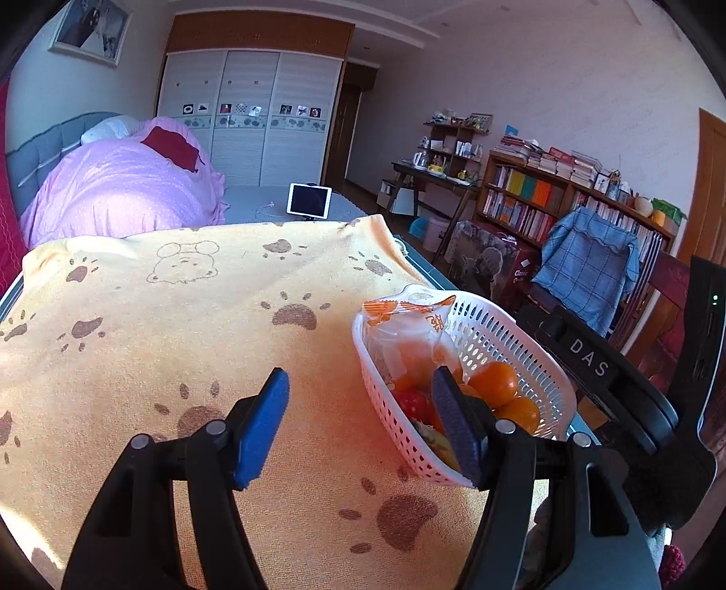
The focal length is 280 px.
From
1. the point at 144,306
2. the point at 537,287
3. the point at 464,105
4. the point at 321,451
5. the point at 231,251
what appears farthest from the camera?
the point at 464,105

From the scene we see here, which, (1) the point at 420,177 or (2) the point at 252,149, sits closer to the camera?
(1) the point at 420,177

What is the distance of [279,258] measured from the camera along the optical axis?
0.379 metres

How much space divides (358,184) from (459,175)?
2550mm

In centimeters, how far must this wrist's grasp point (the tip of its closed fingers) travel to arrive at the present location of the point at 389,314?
7.4

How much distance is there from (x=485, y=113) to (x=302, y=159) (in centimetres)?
233.7

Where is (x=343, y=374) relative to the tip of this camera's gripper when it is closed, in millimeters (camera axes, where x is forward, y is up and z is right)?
(108, -30, -15)

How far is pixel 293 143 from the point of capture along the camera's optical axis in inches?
124.19

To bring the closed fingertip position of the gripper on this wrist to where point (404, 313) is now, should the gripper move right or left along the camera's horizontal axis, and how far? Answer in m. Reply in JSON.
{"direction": "right", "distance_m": 0.032}

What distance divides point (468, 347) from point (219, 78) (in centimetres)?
388.7

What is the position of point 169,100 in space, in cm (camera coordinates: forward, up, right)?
(216.9, 246.4, -235.8)

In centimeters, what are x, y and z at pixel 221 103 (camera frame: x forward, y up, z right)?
(250.3, 242.8, -172.2)

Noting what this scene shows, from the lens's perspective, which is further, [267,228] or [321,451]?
[267,228]

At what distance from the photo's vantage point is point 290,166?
10.855 ft

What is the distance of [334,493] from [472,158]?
112.84 inches

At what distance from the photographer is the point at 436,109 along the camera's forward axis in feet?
9.019

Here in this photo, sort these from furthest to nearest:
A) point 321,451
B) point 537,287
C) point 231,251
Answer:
point 537,287 → point 231,251 → point 321,451

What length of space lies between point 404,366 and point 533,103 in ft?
8.666

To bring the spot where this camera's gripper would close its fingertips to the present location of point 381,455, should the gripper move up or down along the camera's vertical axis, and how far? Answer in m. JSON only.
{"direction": "down", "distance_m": 0.080}

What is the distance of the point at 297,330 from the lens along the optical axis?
0.876ft

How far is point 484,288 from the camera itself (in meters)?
1.800

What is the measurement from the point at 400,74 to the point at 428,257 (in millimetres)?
3273

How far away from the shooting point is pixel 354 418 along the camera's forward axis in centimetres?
20.5

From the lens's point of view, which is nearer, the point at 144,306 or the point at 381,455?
the point at 381,455

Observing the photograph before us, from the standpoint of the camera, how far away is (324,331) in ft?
0.903

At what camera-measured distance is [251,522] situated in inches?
4.77

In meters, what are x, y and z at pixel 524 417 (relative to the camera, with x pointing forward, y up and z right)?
(0.168, -0.088, 0.122)
